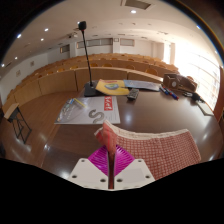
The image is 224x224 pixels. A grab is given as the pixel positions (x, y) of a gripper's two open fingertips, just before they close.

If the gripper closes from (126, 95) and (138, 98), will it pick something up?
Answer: Yes

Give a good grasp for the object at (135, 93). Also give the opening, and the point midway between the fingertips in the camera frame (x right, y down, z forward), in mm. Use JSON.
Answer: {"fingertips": [[128, 93], [139, 95]], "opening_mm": 70, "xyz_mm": [127, -102, 499]}

